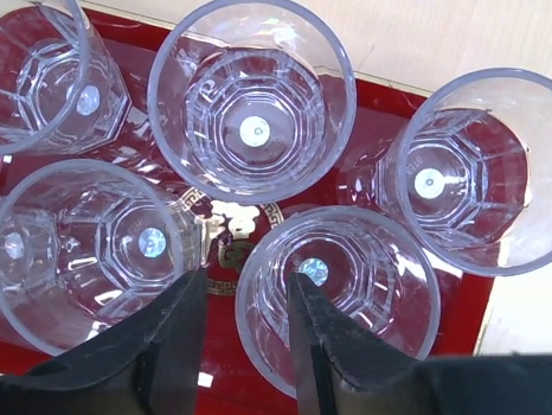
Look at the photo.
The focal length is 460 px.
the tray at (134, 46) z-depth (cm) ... 21.1
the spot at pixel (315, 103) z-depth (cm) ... 18.4
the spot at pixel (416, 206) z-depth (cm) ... 20.9
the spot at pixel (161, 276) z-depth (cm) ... 20.3
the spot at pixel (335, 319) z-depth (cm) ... 10.0
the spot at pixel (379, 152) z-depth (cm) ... 21.5
